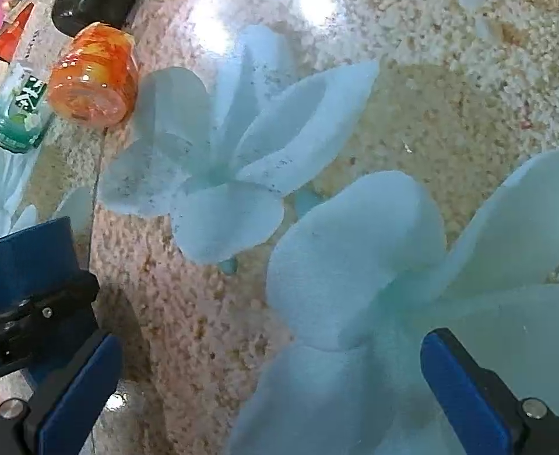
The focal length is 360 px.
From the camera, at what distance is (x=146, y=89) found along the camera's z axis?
238 mm

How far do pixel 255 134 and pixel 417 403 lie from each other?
162 mm

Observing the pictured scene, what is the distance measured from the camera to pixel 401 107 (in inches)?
6.41

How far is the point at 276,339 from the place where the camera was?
0.174 m

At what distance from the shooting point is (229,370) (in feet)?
0.595

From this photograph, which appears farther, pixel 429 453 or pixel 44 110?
pixel 44 110

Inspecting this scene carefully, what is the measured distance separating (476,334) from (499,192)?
0.064m

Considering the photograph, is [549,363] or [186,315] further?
[186,315]

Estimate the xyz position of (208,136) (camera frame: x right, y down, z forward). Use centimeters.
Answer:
(-4.2, -5.5, 20.7)

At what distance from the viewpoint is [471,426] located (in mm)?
73

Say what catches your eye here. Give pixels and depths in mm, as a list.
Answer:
- flower-patterned table (387, 112): 166 mm
- cup (20, 261): 154 mm

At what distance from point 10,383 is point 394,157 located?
0.425 m

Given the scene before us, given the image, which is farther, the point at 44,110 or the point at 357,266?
the point at 44,110

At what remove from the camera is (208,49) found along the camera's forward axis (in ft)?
0.718

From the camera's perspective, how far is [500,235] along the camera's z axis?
13.8 cm

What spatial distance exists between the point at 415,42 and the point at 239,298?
16.6 cm

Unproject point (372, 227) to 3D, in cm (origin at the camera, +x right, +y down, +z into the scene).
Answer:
(4.3, 0.0, 16.2)

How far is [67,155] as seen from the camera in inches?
10.65
